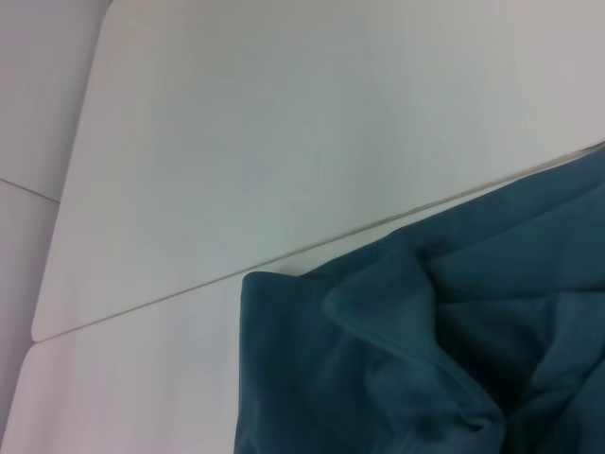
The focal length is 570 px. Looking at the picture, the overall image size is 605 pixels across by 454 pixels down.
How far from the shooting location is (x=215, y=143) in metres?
0.597

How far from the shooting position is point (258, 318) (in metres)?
0.390

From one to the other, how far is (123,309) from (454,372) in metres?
0.427

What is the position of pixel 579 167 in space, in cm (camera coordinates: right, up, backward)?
(14.6, 3.3, -31.1)

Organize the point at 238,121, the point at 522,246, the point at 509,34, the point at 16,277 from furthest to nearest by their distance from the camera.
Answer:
the point at 16,277
the point at 238,121
the point at 509,34
the point at 522,246

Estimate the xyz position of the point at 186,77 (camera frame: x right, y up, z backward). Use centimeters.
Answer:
(-14.7, 18.5, -70.1)

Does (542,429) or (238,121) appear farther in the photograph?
(238,121)

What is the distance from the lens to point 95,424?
1.870ft

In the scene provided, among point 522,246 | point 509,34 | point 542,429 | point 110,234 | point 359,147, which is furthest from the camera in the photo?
point 110,234

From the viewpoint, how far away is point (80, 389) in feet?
2.010

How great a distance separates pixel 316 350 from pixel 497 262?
0.402ft

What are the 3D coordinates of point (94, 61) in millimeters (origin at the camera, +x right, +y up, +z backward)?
(-355, 278, -962)

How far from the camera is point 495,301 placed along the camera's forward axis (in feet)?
0.993

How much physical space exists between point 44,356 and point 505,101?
1.983ft

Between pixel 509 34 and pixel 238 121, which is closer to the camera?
pixel 509 34

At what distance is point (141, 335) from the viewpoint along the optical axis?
0.567 m

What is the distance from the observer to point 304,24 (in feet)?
1.832

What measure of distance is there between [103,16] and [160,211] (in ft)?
1.818

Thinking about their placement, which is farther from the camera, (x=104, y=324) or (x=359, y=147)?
(x=104, y=324)

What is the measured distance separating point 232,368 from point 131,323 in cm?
17.8

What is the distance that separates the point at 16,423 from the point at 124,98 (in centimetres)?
44.4

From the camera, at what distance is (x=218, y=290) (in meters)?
0.503

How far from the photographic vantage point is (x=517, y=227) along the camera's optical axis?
1.027 feet
